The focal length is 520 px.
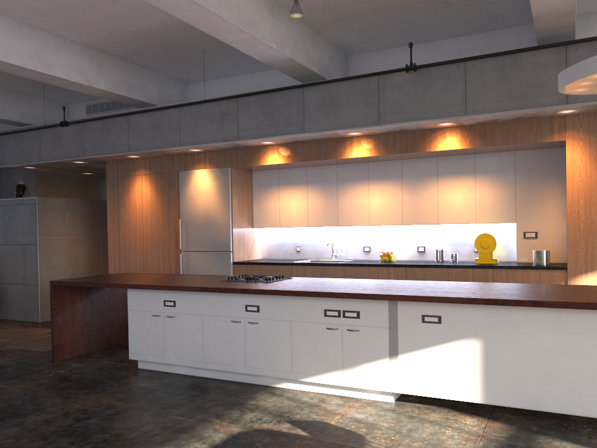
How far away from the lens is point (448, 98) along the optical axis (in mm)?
5751

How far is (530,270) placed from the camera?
5.88m

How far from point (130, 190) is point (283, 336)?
16.0ft

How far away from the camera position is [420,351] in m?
4.30

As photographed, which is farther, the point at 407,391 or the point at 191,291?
the point at 191,291

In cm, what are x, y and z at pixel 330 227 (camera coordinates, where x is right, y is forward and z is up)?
(16, 781, 11)

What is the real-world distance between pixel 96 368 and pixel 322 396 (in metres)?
2.73

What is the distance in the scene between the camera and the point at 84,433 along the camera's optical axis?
3.91 m

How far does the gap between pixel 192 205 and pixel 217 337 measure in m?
3.19

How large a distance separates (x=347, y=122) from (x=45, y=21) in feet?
12.1

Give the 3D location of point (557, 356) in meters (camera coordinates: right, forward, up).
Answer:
(1.76, 3.85, -0.90)

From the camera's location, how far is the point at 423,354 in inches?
169

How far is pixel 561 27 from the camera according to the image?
512cm

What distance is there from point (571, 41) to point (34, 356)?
23.2 ft

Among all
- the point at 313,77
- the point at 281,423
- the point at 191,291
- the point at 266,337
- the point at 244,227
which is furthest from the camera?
the point at 244,227

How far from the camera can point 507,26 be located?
251 inches

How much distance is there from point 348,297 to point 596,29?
14.7 ft

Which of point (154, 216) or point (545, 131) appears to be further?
point (154, 216)

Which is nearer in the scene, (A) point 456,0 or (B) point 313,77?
(A) point 456,0

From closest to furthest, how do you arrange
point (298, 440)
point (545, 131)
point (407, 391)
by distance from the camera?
point (298, 440) → point (407, 391) → point (545, 131)

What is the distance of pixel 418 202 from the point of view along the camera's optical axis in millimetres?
6979

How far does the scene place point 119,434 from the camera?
3873 mm

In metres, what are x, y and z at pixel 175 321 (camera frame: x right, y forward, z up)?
(-1.53, 5.43, -0.91)
